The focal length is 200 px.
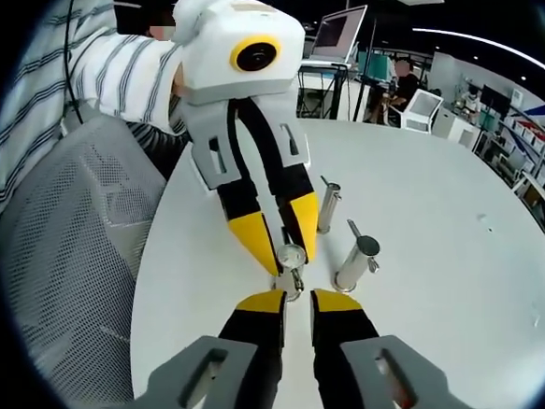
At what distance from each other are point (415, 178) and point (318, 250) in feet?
0.94

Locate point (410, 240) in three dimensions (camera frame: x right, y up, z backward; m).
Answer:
(0.179, -0.048, -0.210)

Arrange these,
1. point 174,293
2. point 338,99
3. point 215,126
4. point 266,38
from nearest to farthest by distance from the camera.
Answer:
point 266,38, point 215,126, point 174,293, point 338,99

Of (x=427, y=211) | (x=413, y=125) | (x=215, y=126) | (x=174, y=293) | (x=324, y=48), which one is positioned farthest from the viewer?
(x=413, y=125)

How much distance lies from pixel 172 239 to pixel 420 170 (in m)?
0.49

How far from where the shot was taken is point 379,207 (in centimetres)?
25.6

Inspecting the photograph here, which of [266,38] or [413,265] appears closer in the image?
[266,38]

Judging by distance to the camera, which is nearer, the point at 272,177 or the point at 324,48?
the point at 272,177

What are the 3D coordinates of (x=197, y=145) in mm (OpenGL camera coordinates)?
(-48, 37, -116)

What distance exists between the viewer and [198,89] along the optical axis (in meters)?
0.10

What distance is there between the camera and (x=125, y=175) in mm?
226

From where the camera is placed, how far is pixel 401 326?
0.432ft

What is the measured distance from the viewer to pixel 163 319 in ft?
0.46

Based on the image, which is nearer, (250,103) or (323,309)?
(323,309)

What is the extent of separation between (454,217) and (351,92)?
1853mm

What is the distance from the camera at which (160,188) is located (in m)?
0.28

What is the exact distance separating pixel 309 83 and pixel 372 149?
1.64m

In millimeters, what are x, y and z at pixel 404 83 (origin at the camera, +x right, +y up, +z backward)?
(1325, 1260, -1417)

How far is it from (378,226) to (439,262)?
0.10 m

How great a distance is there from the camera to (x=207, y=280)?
17.5cm

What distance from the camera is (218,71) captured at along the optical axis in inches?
3.49

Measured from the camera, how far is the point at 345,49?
0.45m
